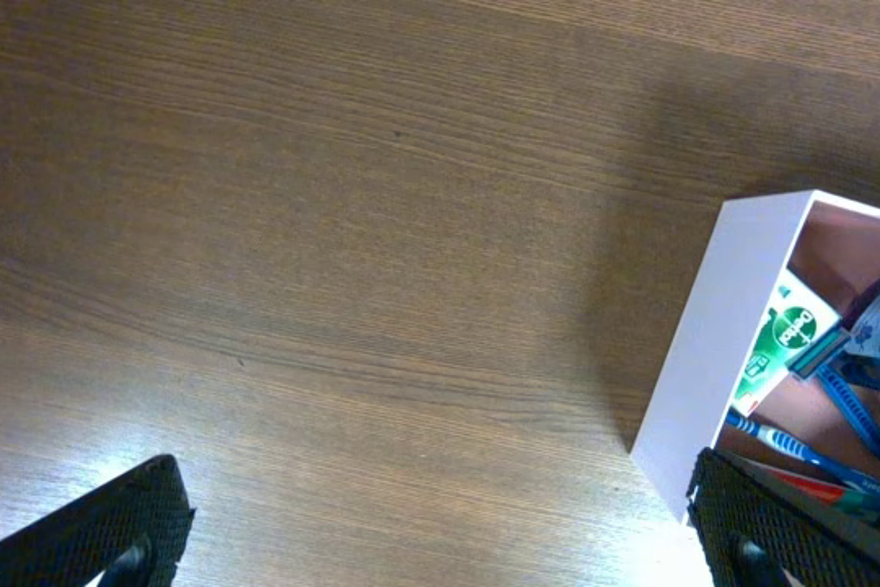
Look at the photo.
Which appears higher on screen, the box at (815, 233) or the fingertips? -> The box at (815, 233).
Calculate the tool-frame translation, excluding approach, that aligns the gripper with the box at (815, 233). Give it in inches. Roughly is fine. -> 10 in right, 2 in down.
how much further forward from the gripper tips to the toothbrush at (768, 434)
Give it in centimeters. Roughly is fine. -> Roughly 21 cm.
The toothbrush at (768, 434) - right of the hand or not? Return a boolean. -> True
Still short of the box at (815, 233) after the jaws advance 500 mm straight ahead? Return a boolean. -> False
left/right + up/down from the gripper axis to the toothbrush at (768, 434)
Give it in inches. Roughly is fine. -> 9 in right, 7 in down.
